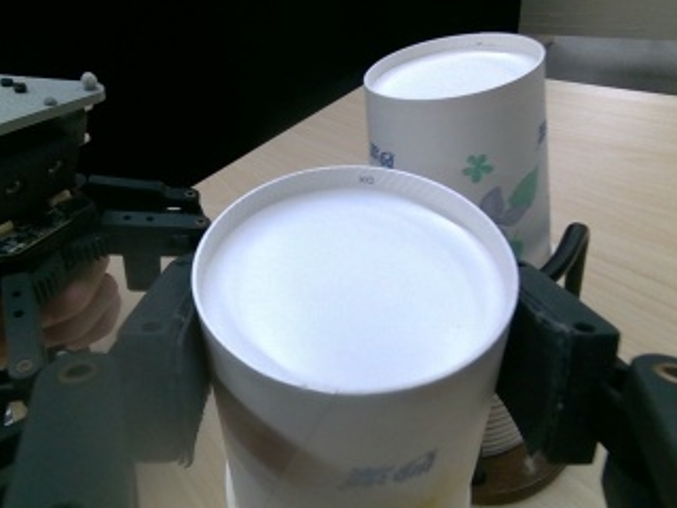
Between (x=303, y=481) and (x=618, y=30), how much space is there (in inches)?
71.52

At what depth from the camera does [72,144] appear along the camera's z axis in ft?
0.598

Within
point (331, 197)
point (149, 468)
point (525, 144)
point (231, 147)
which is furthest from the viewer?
point (231, 147)

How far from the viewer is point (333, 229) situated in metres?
0.089

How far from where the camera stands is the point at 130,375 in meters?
0.067

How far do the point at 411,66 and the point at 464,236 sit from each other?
84 millimetres

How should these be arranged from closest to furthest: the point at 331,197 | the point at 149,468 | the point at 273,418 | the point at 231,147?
1. the point at 273,418
2. the point at 331,197
3. the point at 149,468
4. the point at 231,147

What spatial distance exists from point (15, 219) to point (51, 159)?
2.9 cm

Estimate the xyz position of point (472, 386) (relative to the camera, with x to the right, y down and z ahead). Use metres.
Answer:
(0.021, 0.020, 0.072)

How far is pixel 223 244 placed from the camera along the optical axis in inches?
3.37

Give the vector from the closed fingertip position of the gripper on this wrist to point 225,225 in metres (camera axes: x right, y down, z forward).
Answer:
(-0.022, -0.012, -0.026)

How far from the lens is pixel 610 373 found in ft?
0.246

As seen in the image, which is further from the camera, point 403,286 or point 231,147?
point 231,147

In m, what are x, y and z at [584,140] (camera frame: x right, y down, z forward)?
(0.217, -0.100, 0.421)

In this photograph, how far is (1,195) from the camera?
164mm

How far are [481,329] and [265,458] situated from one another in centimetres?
4.1

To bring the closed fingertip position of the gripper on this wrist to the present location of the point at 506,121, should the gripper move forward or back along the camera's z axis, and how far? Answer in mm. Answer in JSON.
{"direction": "forward", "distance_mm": 19}

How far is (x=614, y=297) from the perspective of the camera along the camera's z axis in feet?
0.965

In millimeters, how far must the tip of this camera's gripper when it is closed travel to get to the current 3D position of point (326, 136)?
447

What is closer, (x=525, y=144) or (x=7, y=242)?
(x=525, y=144)

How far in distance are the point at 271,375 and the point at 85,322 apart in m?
0.187

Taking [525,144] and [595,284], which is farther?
[595,284]

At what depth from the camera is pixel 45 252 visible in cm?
18.2

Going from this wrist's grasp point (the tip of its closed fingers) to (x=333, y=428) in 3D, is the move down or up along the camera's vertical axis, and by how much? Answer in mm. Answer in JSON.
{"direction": "down", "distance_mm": 19}

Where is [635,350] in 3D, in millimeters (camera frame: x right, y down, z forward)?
(164, 53, 266)

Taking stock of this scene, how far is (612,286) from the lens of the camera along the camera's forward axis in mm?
300

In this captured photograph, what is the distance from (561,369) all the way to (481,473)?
169 millimetres
